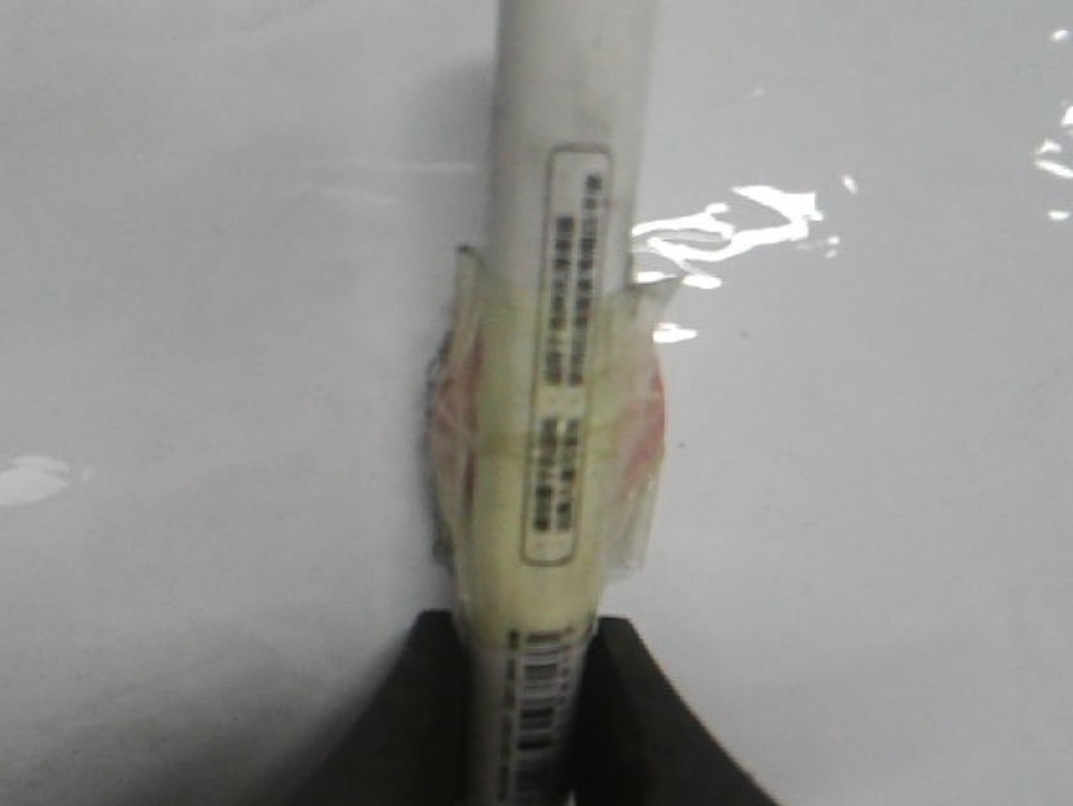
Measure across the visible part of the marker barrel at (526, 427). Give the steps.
Actual span ~ 1.4 cm
Edge pixels: (478, 423), (614, 435)
Span in pixels = sqrt((614 - 478)**2 + (435 - 423)**2) = 137 px
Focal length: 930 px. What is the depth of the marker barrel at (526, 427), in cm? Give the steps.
Depth = focal length * actual span / span in pixels = 930 * 1.4 / 137 = 9.5 cm
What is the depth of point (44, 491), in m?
0.119
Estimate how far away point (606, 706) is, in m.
0.093
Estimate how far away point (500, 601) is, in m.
0.103
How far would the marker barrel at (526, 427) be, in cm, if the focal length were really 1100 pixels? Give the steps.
Depth = focal length * actual span / span in pixels = 1100 * 1.4 / 137 = 11.2 cm
